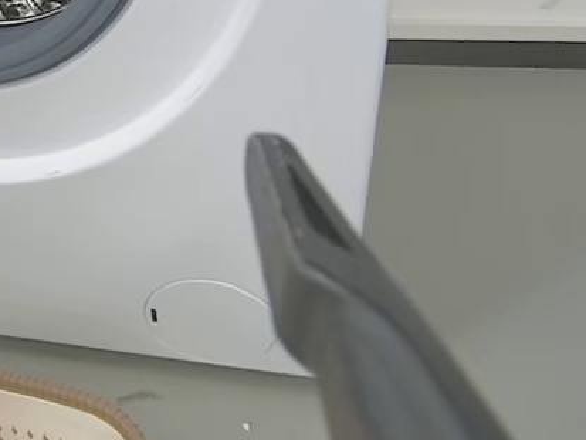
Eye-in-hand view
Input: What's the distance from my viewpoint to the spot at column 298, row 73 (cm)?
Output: It's roughly 45.3 cm from the lens.
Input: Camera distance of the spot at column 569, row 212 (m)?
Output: Roughly 0.900 m from the viewpoint.
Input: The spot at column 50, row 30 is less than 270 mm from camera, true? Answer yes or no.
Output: No
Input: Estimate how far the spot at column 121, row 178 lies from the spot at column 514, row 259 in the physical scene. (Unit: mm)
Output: They're about 484 mm apart.
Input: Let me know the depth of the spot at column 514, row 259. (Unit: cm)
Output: It's about 84.2 cm away.
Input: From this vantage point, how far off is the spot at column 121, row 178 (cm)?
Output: About 51.7 cm.
